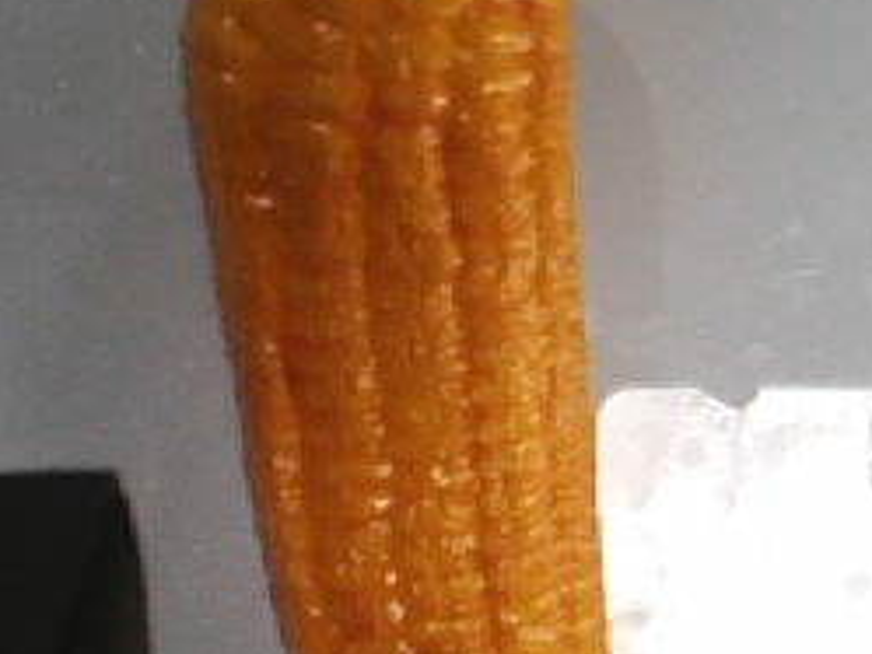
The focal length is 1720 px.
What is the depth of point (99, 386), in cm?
23.2
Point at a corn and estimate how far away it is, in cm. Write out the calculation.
Position in the image: (379, 5)
Endpoints: (241, 385), (587, 364)
Apparent span = √((587 − 241)² + (385 − 364)²) = 347 px
True span ≈ 4.0 cm
Distance = focal length × true span ÷ apparent span = 1720 × 4.0 ÷ 347 = 19.8 cm
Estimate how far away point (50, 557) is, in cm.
10.3
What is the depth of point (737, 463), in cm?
23.6
